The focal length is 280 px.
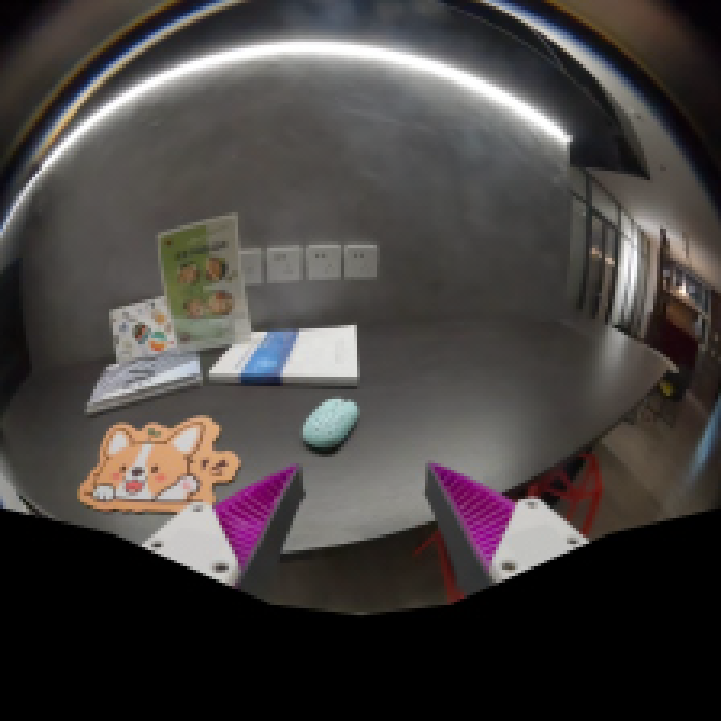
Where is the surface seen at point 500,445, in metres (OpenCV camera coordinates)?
(0.208, 0.128, 0.369)

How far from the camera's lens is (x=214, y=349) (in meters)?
0.657

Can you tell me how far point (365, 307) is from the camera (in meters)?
0.789

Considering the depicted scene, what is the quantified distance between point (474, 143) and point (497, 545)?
1.004m

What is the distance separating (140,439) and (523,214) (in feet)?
4.068

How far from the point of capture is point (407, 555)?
1.044 meters

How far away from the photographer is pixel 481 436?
39.3 centimetres

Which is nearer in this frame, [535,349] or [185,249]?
[185,249]

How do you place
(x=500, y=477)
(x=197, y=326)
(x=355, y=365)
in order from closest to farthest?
1. (x=500, y=477)
2. (x=355, y=365)
3. (x=197, y=326)

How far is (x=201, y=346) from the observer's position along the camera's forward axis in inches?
24.55

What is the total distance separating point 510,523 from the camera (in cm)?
8.1

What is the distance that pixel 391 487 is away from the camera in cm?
31.0

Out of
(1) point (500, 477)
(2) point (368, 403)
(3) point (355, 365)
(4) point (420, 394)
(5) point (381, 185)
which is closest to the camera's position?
(1) point (500, 477)

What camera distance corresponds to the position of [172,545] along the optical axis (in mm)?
62

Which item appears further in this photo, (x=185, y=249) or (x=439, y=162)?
(x=439, y=162)

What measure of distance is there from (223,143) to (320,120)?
0.849 feet

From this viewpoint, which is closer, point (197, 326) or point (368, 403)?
point (368, 403)

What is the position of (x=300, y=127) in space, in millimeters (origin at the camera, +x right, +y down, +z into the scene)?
(-155, -601, 523)

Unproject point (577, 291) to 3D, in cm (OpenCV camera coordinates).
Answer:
(309.2, -97.5, 302.4)

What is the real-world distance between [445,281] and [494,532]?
0.834 metres

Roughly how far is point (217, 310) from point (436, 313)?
0.636 m

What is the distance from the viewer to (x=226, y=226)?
0.526m

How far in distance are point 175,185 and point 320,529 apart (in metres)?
0.803
